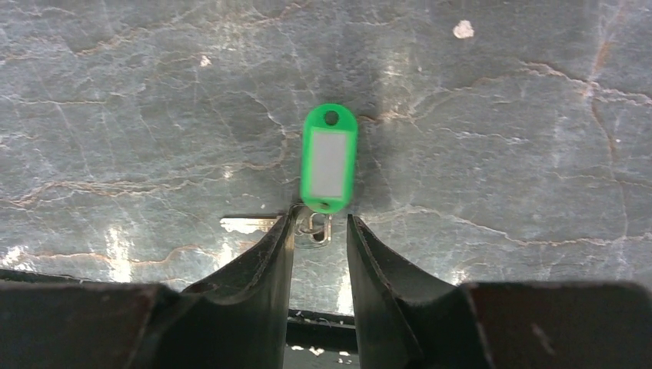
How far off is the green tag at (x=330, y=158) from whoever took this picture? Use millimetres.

122 millimetres

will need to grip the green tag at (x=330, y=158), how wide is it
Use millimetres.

20 millimetres

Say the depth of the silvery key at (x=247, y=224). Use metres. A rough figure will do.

0.16 metres

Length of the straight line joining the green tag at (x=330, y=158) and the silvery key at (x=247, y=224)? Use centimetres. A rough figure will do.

6 centimetres

